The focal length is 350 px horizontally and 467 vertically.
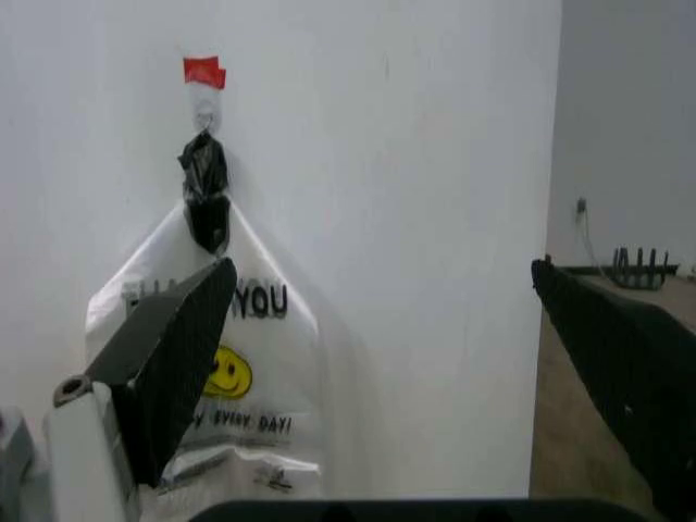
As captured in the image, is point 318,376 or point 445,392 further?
point 445,392

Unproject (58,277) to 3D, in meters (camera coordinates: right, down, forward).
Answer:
(-0.441, 0.016, 0.536)

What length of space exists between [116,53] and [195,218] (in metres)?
0.207

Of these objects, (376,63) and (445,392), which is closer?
(376,63)

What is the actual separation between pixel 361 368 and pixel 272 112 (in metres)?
0.319

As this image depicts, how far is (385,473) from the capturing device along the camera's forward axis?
1.913 feet

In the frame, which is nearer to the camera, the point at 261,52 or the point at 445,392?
the point at 261,52

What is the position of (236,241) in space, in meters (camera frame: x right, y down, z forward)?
(-0.155, -0.023, 0.505)

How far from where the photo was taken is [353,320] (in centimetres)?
54.8

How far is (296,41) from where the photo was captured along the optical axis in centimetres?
49.6

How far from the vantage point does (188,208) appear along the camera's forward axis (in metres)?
0.500

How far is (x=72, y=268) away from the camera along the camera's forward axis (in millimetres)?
535

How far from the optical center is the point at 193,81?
1.642 ft

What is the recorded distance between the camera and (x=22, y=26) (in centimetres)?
48.7

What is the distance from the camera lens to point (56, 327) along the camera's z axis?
0.547 metres

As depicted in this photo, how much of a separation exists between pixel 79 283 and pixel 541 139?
71.9cm

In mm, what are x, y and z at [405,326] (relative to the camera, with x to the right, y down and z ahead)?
(94, 74, 551)

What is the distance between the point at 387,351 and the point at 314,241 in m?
0.172

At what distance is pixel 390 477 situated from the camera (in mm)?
584

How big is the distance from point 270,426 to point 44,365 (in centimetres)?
37.5

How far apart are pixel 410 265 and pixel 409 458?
0.242 metres
